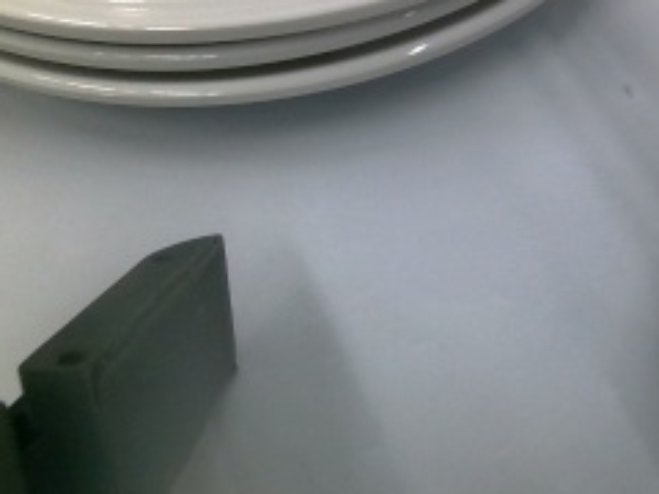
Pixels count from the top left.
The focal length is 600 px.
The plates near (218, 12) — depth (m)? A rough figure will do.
0.10

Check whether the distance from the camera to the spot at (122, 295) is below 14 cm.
yes

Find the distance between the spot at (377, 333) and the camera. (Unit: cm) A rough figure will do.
10

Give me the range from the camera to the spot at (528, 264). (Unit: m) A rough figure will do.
0.10

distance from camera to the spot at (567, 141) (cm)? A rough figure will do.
11

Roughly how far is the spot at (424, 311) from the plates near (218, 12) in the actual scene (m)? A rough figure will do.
0.06

